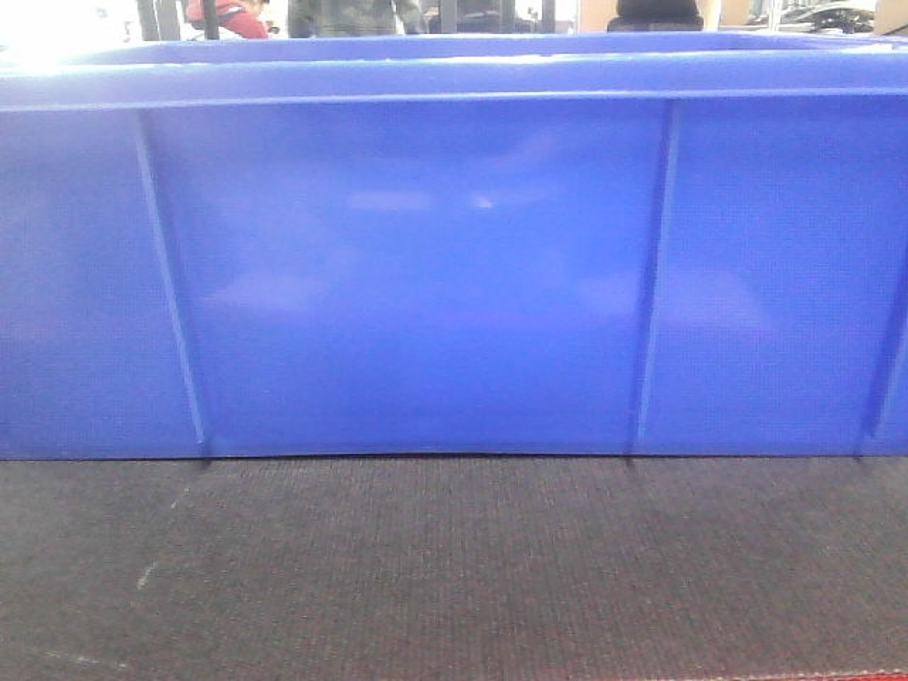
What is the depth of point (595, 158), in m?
0.262
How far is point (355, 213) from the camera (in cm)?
27.0
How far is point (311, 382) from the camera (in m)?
0.302
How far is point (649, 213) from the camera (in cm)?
27.0
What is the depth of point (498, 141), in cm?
25.9
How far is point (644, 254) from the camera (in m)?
0.277
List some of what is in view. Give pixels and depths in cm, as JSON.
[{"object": "blue plastic bin", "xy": [562, 244], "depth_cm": 27.4}, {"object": "dark conveyor belt", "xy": [230, 565], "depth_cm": 26.3}]
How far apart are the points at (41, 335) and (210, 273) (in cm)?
8.4
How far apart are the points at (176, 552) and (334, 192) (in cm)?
15.1
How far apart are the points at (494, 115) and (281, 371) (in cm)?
13.8
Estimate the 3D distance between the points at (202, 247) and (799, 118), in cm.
23.4
